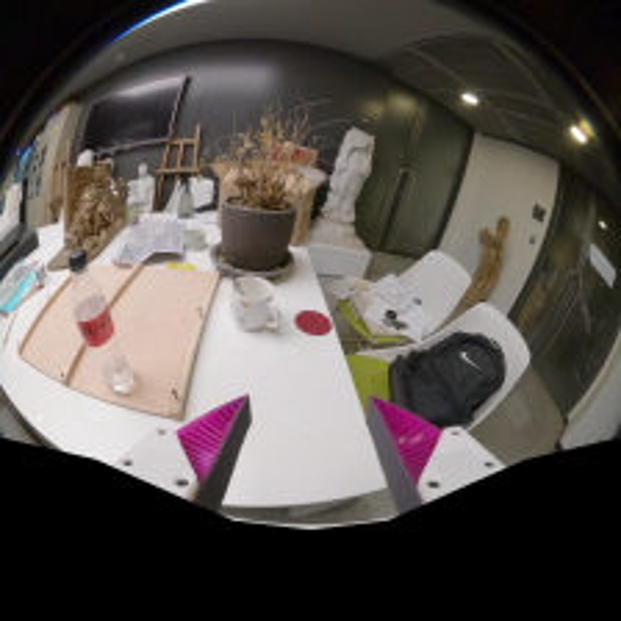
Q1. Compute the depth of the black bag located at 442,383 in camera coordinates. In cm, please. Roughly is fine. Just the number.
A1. 71

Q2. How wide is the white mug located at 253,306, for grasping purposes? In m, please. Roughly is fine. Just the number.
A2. 0.08

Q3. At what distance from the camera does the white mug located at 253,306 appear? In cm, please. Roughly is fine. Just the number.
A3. 46

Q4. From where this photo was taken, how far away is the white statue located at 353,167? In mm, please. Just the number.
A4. 2002

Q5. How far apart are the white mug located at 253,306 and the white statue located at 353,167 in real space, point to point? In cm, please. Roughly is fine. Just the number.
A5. 210

